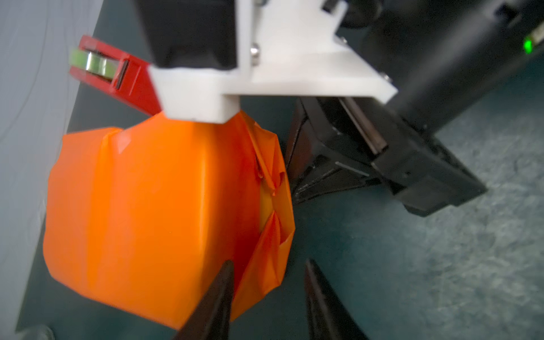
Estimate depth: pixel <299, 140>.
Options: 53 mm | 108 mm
108 mm
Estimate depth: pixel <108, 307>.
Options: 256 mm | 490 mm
256 mm
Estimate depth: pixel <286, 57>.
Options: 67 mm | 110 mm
67 mm
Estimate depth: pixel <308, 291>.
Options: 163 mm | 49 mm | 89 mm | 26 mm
89 mm
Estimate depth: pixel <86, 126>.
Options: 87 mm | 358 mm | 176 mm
358 mm
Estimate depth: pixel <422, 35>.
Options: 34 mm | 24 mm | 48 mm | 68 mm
68 mm
